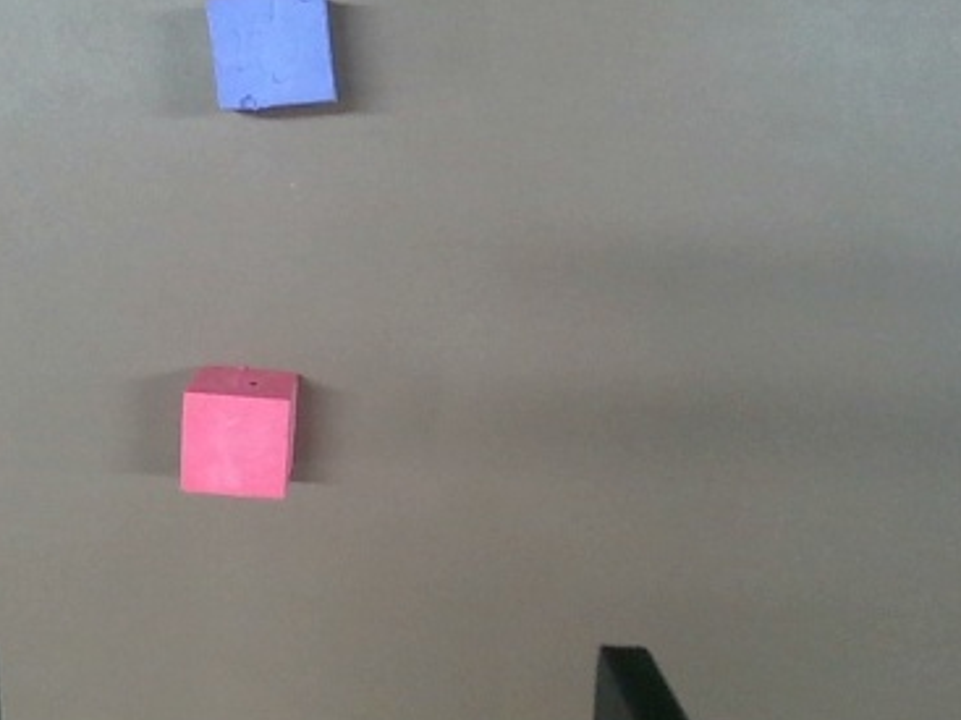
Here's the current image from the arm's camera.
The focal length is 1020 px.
If you faced the camera, which of your ears, left or right, would be nearer to the purple-blue cube located at (268,35)?
a) right
b) left
a
Would a small pan to the right move the purple-blue cube located at (268,35) closer to the edge of the picture?
a) yes
b) no
a
